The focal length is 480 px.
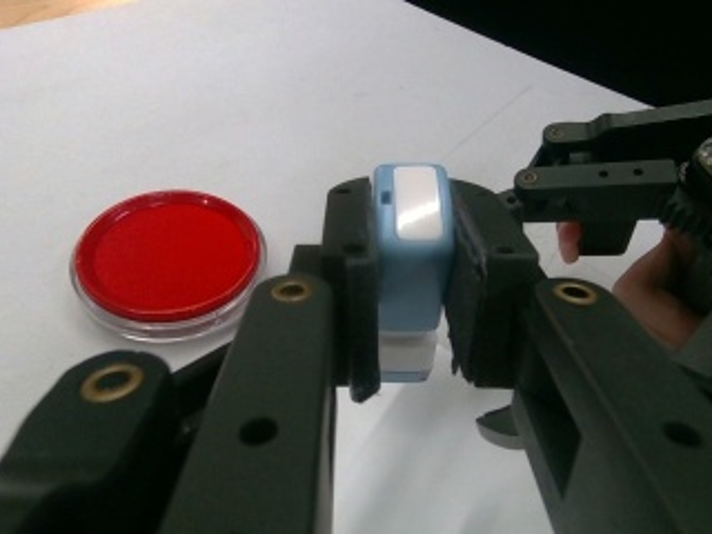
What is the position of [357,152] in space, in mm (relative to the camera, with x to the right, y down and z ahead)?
(1, -73, 307)

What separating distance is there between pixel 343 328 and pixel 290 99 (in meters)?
0.286

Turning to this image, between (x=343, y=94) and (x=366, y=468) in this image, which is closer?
(x=366, y=468)

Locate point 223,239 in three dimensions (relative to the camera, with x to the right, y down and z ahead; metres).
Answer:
(-0.060, -0.013, 0.222)

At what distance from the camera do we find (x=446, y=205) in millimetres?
104

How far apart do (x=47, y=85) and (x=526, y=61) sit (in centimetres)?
38.8

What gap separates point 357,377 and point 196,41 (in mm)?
366

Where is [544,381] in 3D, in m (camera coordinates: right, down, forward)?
(0.031, 0.019, 0.079)

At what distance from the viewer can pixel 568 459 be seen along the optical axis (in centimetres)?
7.2

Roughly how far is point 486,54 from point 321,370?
1.488ft

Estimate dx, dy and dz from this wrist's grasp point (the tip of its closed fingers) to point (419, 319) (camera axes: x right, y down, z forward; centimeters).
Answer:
(0.6, 1.7, 0.3)

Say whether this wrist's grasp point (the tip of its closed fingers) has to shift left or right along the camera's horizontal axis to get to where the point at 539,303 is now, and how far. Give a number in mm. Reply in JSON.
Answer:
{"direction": "right", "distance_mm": 20}

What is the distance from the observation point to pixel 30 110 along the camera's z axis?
0.936 feet

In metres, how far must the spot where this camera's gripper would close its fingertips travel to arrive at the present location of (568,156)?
0.093

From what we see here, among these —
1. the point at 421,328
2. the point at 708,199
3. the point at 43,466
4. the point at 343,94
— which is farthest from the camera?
the point at 343,94

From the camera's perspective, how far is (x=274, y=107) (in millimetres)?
328

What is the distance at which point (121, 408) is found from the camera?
57 millimetres

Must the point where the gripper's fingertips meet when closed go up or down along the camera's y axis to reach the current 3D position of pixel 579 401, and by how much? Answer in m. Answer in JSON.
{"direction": "down", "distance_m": 0.022}

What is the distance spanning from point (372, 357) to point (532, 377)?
1.12 inches

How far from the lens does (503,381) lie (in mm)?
91

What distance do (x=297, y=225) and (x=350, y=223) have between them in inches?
6.35

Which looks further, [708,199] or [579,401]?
[708,199]

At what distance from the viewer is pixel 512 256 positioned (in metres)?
0.082

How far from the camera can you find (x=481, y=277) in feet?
0.278

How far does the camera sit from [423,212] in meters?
0.103

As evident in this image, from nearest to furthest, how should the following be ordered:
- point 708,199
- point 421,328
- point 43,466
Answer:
point 43,466
point 421,328
point 708,199

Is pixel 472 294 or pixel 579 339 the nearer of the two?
pixel 579 339
